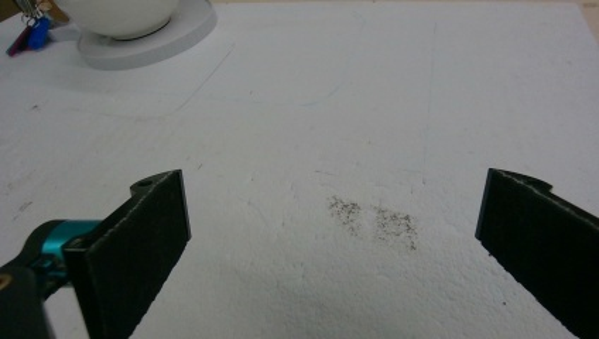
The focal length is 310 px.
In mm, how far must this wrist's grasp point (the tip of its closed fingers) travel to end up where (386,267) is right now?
69

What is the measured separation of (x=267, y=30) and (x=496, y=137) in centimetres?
25.7

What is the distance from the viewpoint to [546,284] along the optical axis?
2.83 inches

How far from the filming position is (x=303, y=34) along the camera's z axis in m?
0.33

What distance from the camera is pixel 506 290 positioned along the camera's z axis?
0.14 metres

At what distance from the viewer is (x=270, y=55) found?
1.002 ft

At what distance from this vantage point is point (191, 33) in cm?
34.1

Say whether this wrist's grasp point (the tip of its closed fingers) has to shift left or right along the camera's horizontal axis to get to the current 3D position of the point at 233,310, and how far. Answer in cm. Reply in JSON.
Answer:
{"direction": "left", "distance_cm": 4.1}

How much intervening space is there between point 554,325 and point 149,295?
0.517 feet

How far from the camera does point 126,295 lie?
0.07 meters

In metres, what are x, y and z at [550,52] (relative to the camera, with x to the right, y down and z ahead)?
(0.203, -0.094, 0.247)

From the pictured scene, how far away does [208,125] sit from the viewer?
247mm

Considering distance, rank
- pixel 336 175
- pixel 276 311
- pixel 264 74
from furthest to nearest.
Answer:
pixel 264 74
pixel 336 175
pixel 276 311

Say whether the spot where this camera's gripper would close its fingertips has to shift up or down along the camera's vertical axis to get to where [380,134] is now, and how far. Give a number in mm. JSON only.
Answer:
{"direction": "up", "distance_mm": 30}

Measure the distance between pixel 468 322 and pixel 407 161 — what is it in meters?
0.10

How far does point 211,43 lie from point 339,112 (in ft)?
0.64

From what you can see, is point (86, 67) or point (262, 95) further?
point (86, 67)

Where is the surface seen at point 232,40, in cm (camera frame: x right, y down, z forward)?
(-7.4, -14.3, 34.0)

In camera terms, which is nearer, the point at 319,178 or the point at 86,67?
the point at 319,178

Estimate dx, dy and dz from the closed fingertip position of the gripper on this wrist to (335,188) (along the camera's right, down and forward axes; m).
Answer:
(0.014, 0.005, 0.077)

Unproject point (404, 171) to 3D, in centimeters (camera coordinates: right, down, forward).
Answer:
(6.5, 0.2, 19.0)

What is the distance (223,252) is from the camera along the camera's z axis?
0.17 metres

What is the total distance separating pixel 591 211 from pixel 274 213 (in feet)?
0.55

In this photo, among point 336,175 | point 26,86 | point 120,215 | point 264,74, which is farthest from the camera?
point 26,86

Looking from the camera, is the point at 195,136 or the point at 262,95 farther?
the point at 262,95

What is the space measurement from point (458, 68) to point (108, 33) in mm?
354

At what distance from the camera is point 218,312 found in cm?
15.0
